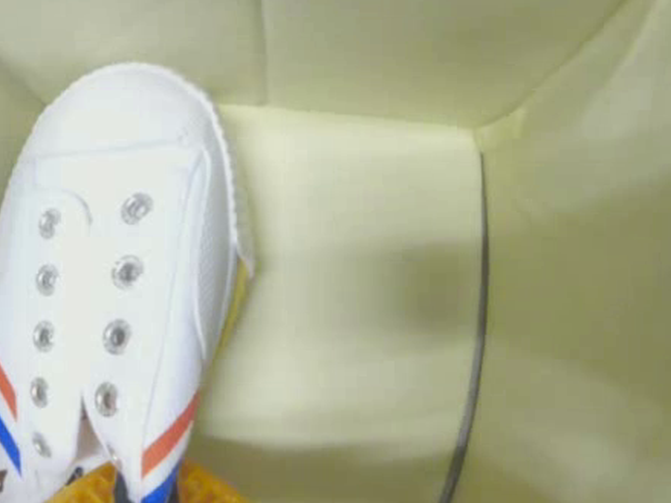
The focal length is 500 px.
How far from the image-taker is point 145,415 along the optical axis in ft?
0.364

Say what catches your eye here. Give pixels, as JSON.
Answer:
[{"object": "white canvas shoe", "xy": [109, 280]}]

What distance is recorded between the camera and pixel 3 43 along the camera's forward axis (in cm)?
13.4

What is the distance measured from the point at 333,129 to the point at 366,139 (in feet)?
0.047

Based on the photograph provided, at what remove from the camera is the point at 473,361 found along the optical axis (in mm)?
188

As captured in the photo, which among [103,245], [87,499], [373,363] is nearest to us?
[87,499]

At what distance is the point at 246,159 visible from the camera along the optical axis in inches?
7.79

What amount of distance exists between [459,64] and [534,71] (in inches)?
1.12

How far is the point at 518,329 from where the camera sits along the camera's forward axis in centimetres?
17.3

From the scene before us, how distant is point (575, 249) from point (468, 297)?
0.055 m

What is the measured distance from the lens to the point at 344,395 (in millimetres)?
178

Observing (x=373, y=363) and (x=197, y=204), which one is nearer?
(x=197, y=204)

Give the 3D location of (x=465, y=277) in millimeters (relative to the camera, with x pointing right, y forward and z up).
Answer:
(52, 195, -11)

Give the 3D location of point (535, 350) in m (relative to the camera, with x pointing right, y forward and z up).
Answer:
(0.072, 0.162, -0.037)

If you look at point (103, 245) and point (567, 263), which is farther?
point (567, 263)

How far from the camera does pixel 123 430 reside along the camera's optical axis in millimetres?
111

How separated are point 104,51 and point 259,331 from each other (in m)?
0.130

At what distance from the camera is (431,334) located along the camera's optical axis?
18.8cm
